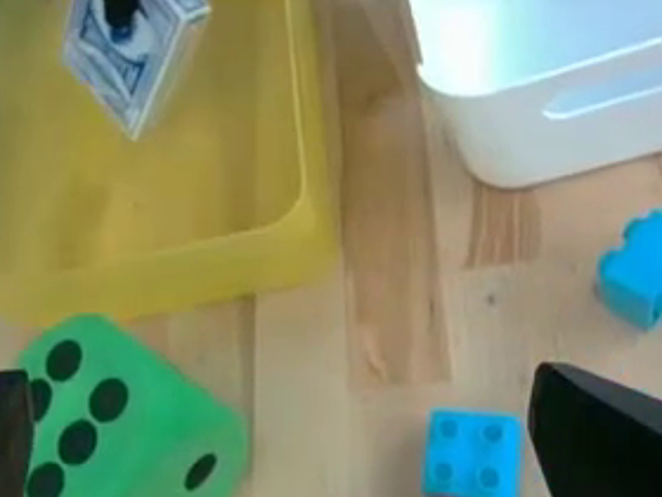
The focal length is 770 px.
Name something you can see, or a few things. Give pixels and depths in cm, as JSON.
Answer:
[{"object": "yellow tray", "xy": [126, 214], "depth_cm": 41.4}, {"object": "green die", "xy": [119, 446], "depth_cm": 26.6}]

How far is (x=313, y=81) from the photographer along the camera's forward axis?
1.258ft

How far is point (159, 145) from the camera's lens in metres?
0.429

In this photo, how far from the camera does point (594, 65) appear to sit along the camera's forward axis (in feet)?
0.905

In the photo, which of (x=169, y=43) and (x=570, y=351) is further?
(x=169, y=43)

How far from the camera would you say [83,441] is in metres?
0.269

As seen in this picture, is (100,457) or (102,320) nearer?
(100,457)

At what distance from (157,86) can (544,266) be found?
7.71 inches

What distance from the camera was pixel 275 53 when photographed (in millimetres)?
433

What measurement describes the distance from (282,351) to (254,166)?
0.343ft

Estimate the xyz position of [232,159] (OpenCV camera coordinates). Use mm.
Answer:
(-53, -47, 408)

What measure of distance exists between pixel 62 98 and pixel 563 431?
432mm

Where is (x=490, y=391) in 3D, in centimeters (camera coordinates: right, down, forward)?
(6.2, 5.7, 31.6)

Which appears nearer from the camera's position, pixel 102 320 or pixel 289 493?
pixel 102 320

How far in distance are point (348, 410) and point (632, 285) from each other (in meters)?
0.120

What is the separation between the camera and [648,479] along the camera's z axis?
87 millimetres

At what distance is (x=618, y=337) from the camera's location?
1.019 ft

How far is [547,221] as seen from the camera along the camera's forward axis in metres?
0.341
